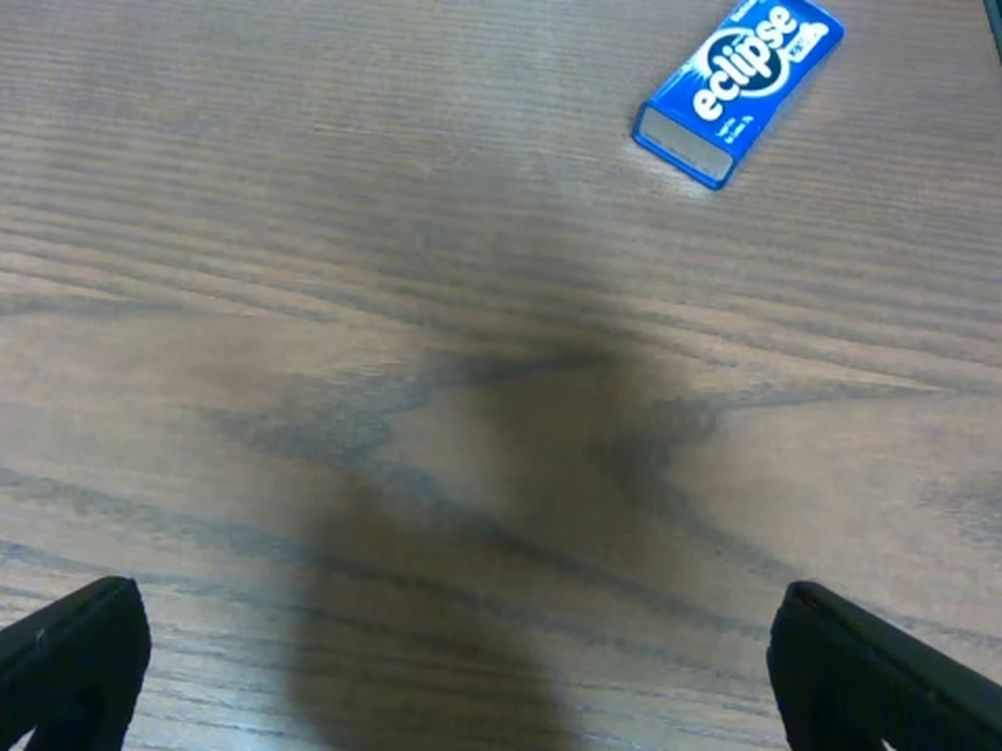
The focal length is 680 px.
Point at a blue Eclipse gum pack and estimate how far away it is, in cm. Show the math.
Pixel: (702, 122)
Opposite edges: (698, 50), (775, 112)
Apparent size = √((775 - 698)² + (112 - 50)²) = 99 px
Physical size ≈ 3.4 cm
Distance from the camera = focal length × physical size / apparent size = 680 × 3.4 / 99 = 23.4 cm
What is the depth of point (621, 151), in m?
0.247
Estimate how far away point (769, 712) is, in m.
0.180
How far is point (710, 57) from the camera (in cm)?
23.5
